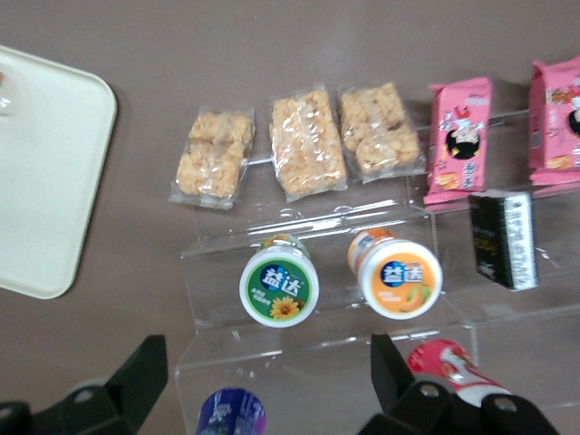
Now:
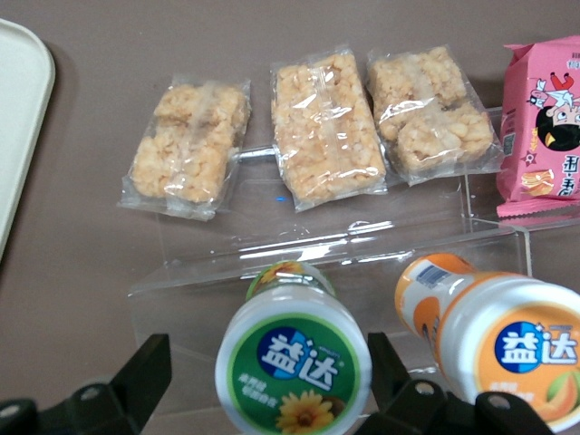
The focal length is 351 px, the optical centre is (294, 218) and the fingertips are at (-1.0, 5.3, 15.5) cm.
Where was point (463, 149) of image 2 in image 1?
[398, 159]
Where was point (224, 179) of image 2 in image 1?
[238, 181]
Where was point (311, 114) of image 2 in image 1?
[296, 134]
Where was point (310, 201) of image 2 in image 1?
[296, 195]
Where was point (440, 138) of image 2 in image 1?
[382, 151]
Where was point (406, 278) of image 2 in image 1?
[354, 244]
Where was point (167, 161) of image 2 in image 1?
[200, 170]
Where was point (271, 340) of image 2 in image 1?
[267, 271]
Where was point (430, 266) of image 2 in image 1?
[366, 236]
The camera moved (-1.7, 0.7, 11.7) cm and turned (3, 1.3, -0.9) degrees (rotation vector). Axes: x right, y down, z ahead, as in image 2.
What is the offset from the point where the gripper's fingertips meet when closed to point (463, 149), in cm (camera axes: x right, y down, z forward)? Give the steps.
Match in image 1: (398, 159)
Lens distortion: small
Corrected for the turn = (398, 159) rotated by (-3, -1.3, 0.9) degrees = (389, 180)
Shift in x = 389 - 463 = -74 px
Pixels from centre = 389 - 294 = 95 px
Depth = (focal length · move right - pixels from centre · move ahead) / shift = (351 · (-1.7) - 95 · 11.7) / (-74) = (-596.7 - 1111.5) / (-74) = -1708.2 / (-74) = 23.1 cm
Right of the camera ≈ 11.3 cm
Down from the camera ≈ -4.5 cm
Offset = (right, down, depth) - fingertips = (11.3, -4.5, 23.1) - (-1.0, 5.3, 15.5) = (12.3, -9.8, 7.6) cm
Between the fingers? no
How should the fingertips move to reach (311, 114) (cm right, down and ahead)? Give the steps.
Match in image 1: (296, 134)
Lens distortion: small
Corrected for the turn = (296, 134) rotated by (-3, -1.3, 0.9) degrees = (289, 153)
Shift in y = 153 - 114 = 39 px
Pixels from centre = 153 - 218 = -65 px
Depth = (focal length · move down - pixels from centre · move ahead) / shift = (351 · 0.7 - (-65) · 11.7) / 39 = (245.7 - (-760.5)) / 39 = 1006.2 / 39 = 25.8 cm
Right of the camera = (x - centre x) · depth / focal length = (311 - 294) · 25.8 / 351 = 1.2 cm
Down from the camera = (y - centre y) · depth / focal length = (114 - 218) · 25.8 / 351 = -7.6 cm
Offset = (right, down, depth) - fingertips = (1.2, -7.6, 25.8) - (-1.0, 5.3, 15.5) = (2.2, -12.9, 10.3) cm
Between the fingers? no
